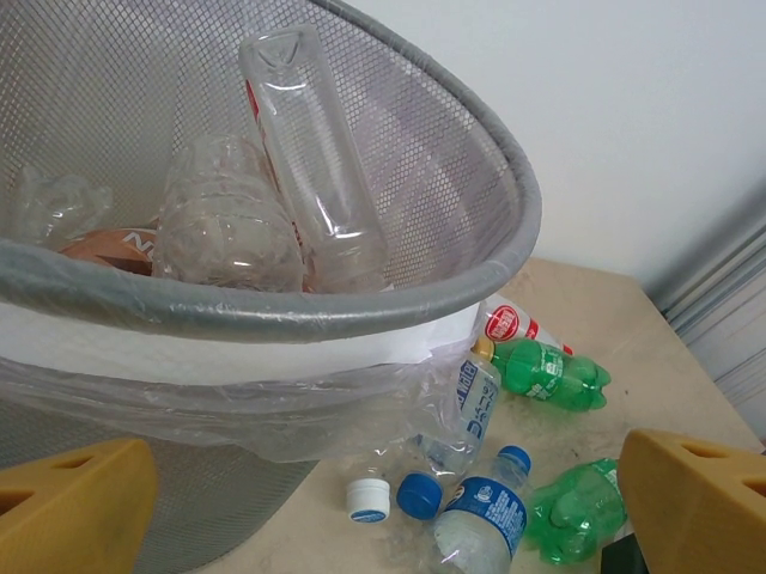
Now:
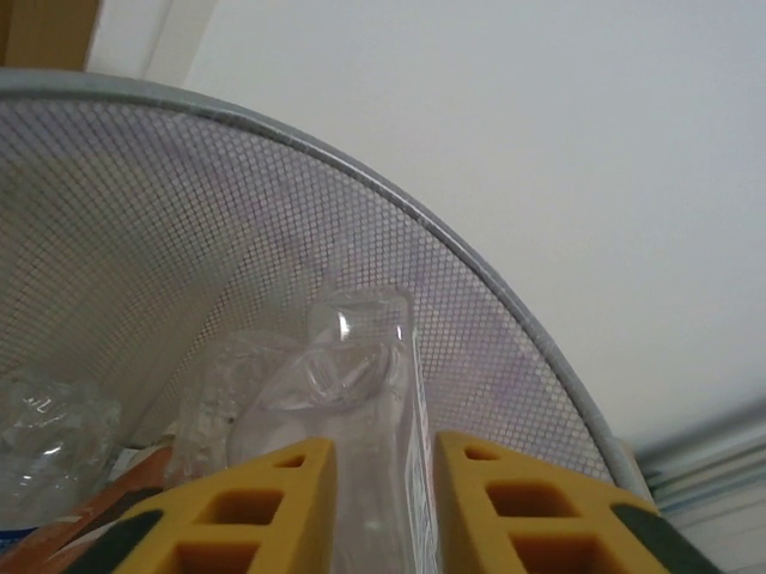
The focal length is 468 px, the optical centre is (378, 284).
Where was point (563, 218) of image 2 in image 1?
[487, 44]
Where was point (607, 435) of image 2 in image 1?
[478, 105]
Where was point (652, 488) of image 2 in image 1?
[664, 311]
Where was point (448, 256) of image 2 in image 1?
[333, 19]
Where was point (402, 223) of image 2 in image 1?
[290, 0]
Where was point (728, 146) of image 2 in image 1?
out of view
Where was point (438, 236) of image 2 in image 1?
[321, 4]
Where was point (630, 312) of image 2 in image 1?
[585, 130]
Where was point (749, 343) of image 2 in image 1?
[713, 136]
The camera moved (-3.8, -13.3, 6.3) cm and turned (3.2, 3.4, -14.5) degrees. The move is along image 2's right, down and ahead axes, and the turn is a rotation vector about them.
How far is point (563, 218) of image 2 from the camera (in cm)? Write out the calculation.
Match in image 1: (487, 44)
Lens distortion: small
Without the rotation = (487, 44) rotated by (-3.2, -3.4, 14.5) degrees = (507, 109)
Parallax in y = 109 - 218 = -109 px
Pixels from centre = 109 - 284 = -175 px
Depth = (focal length × move down - pixels from centre × move ahead) / parallax = (468 × (-13.3) - (-175) × 6.3) / (-109) = (-6224.4 - (-1102.5)) / (-109) = -5121.9 / (-109) = 47.0 cm
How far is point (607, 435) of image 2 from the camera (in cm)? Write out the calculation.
Match in image 1: (478, 105)
Lens distortion: small
Without the rotation = (478, 105) rotated by (-3.2, -3.4, 14.5) degrees = (485, 162)
Parallax in y = 162 - 435 = -273 px
Pixels from centre = 162 - 284 = -122 px
Depth = (focal length × move down - pixels from centre × move ahead) / parallax = (468 × (-13.3) - (-122) × 6.3) / (-273) = (-6224.4 - (-768.6)) / (-273) = -5455.8 / (-273) = 20.0 cm
